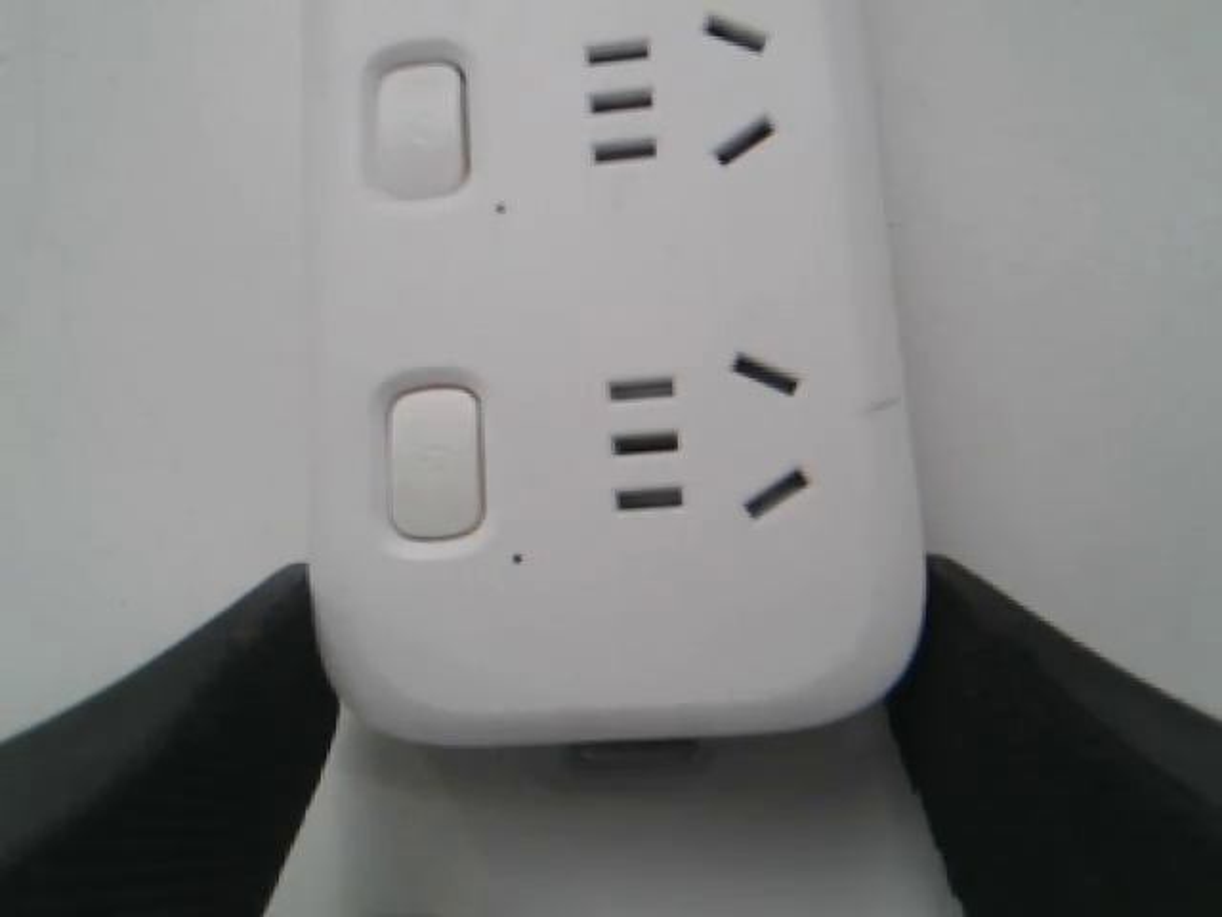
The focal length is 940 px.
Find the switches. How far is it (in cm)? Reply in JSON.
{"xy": [434, 461], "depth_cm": 10.6}
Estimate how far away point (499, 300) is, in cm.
10.8
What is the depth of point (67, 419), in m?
0.15
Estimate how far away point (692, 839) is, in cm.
12.9
